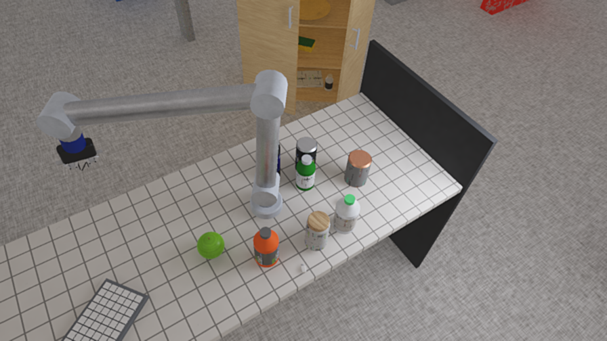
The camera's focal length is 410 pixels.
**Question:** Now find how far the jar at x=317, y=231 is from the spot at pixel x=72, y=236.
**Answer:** 703 mm

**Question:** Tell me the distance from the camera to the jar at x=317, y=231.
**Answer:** 1075 mm

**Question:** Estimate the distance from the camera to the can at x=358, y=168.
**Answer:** 1230 mm

